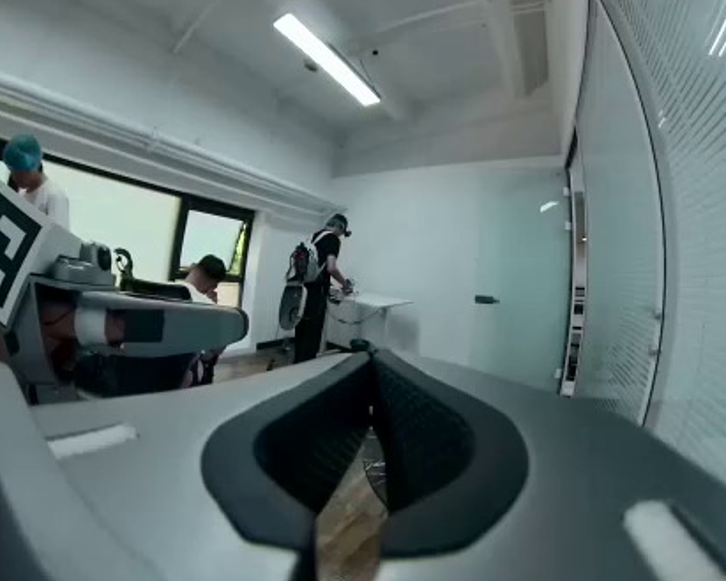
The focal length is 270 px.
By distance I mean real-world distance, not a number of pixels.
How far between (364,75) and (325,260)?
6.227 ft

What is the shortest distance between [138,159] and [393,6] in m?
2.51

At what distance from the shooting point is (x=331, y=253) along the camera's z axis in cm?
248.5

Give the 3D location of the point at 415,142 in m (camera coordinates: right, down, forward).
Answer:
(0.654, -1.803, 2.897)

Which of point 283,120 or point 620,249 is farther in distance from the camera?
point 283,120

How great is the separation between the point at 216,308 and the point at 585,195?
194.3cm

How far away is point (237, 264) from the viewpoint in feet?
10.51

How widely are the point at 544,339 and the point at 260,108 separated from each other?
3.79 meters

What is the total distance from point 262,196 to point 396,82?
207.5cm

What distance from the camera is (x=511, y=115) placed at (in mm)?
2253

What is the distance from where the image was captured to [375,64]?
6.902 feet

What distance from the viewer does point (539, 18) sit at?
3.999 feet

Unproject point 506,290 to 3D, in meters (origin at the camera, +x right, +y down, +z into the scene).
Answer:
(1.314, 0.044, 2.314)

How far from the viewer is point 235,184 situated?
8.549 feet

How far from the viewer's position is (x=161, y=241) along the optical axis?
7.965 ft

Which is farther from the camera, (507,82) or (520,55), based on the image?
(507,82)

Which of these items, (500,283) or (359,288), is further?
(359,288)

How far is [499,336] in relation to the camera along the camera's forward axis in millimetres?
2369

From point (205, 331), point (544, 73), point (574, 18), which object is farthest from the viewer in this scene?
point (544, 73)

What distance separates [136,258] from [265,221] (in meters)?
1.48

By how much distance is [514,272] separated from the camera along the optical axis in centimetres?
226.7

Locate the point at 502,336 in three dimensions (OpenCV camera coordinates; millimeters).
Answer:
(1277, 470, 2356)

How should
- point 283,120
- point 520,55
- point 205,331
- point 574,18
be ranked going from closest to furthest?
point 205,331
point 574,18
point 520,55
point 283,120
